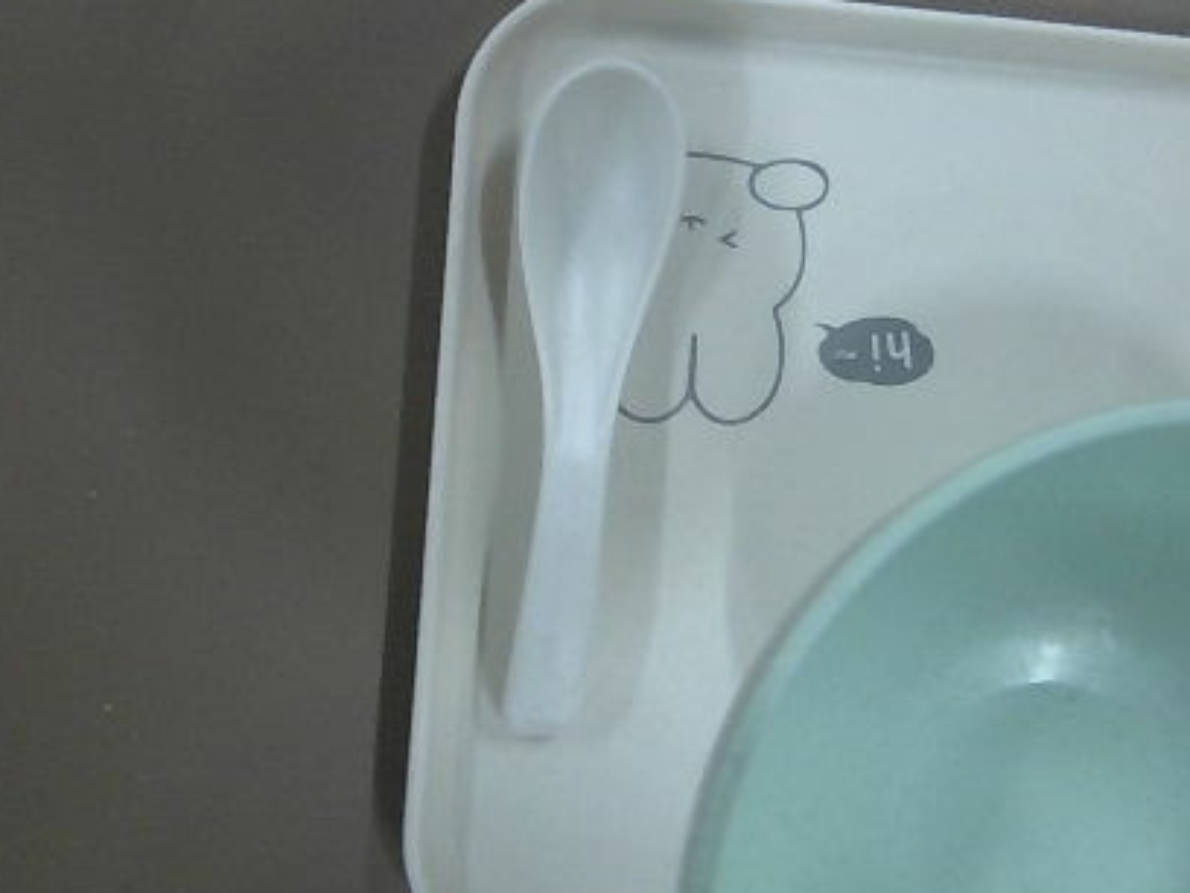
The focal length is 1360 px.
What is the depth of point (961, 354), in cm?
32.3
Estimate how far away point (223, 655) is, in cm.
29.0
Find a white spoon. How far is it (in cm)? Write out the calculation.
Pixel: (602, 161)
Opposite edges: (549, 733), (610, 62)
Apparent size = √((610 − 549)² + (733 − 62)²) = 674 px
Actual size ≈ 14.4 cm
Depth = focal length × actual size / apparent size = 1360 × 14.4 / 674 = 29.1 cm
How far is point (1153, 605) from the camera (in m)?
0.199
